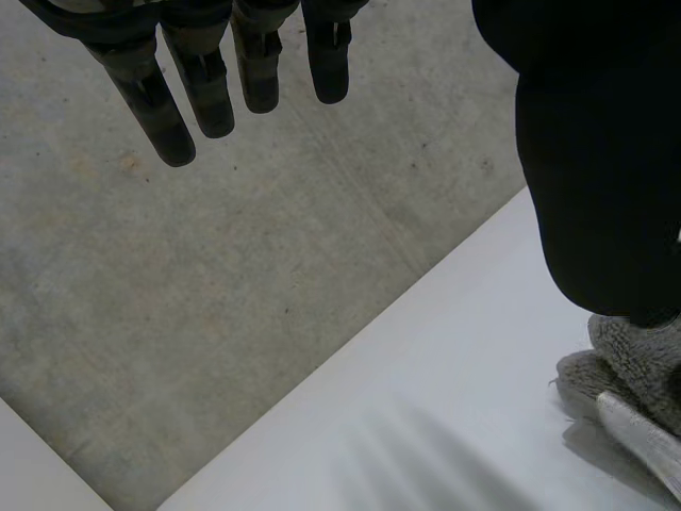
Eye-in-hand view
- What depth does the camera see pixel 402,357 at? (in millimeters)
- 484 mm or so.
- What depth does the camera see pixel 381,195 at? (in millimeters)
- 678 mm or so.
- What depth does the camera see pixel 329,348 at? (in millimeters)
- 657 mm or so.
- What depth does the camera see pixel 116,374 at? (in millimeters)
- 584 mm or so.
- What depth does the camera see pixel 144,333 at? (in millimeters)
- 593 mm or so.
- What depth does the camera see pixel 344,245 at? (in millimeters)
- 663 mm or so.
